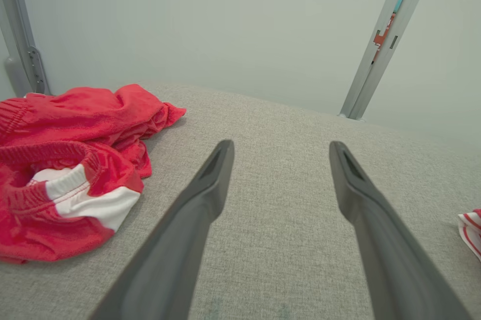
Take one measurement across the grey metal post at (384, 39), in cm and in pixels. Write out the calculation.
True span ≈ 7.7 cm
Endpoints: (372, 34), (397, 45)
Span in pixels = √((397 - 372)² + (45 - 34)²) = 27 px
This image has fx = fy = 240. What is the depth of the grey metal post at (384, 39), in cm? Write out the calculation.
Depth = focal length · true span / span in pixels = 240 · 7.7 / 27 = 68.4 cm
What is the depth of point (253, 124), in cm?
34.6
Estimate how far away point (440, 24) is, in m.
0.61
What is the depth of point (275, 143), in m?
0.32
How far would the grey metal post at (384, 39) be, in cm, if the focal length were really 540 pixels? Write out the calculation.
Depth = focal length · true span / span in pixels = 540 · 7.7 / 27 = 154.0 cm
